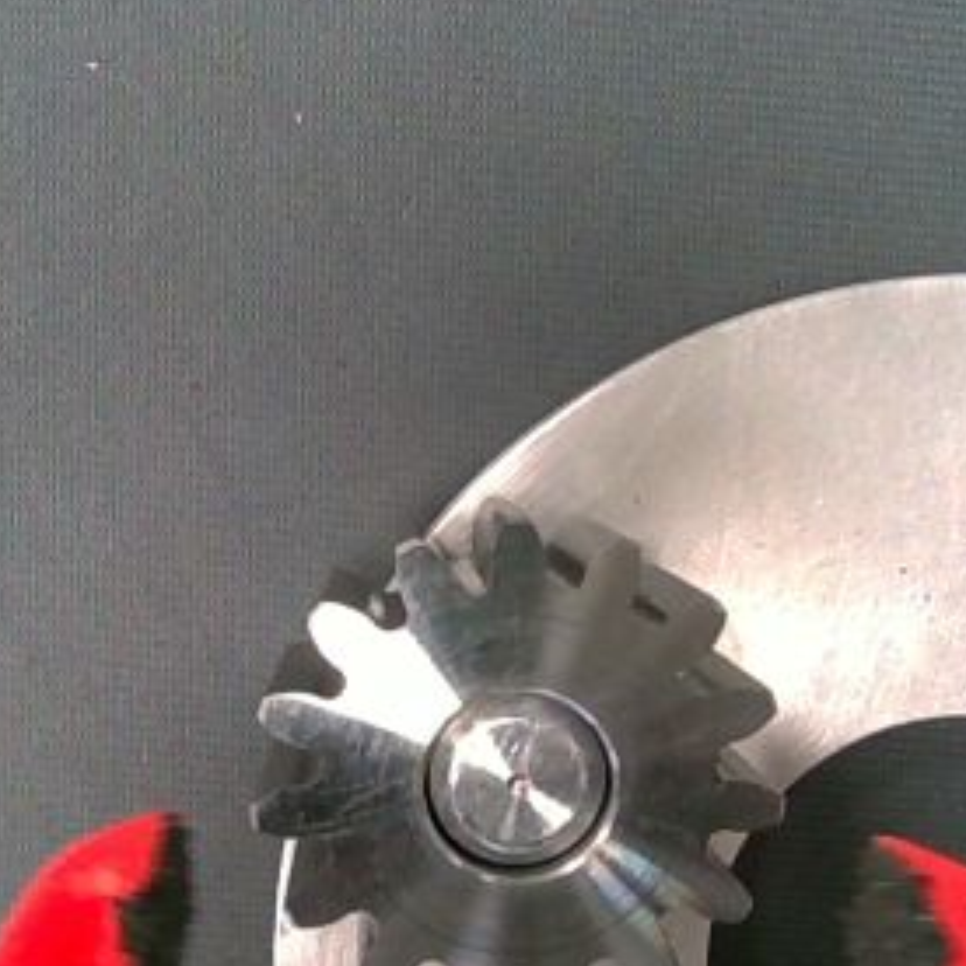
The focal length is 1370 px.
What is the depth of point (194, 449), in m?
0.13
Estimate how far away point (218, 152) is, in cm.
13.1
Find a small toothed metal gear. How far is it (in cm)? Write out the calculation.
Position in the image: (509, 792)
Edges: (274, 693), (709, 838)
Apparent size = sqrt((709 - 274)^2 + (838 - 693)^2) = 459 px
Actual size: about 3.5 cm
Depth = focal length * actual size / apparent size = 1370 * 3.5 / 459 = 10.4 cm
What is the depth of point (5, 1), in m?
0.13
